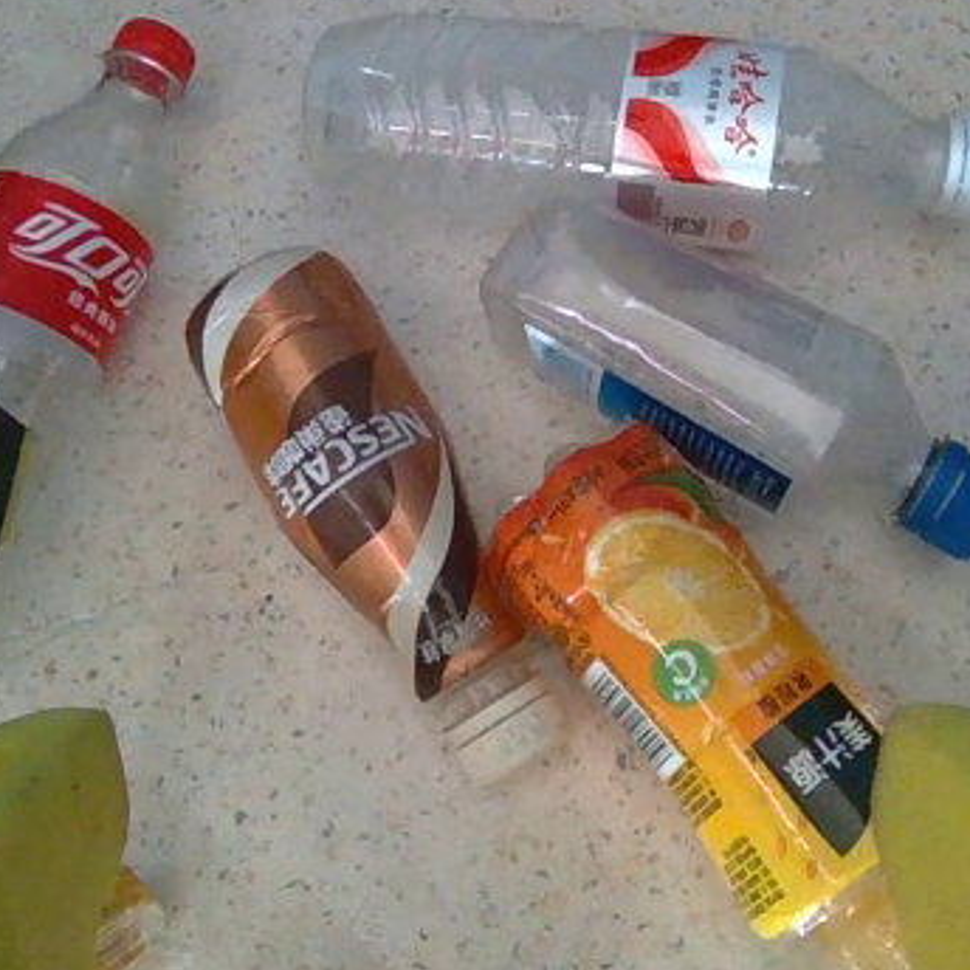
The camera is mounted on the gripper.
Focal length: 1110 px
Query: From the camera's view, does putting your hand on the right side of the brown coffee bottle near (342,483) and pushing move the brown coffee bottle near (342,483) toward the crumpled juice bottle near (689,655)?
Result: no
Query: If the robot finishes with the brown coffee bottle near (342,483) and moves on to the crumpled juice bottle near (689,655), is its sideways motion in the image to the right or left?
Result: right
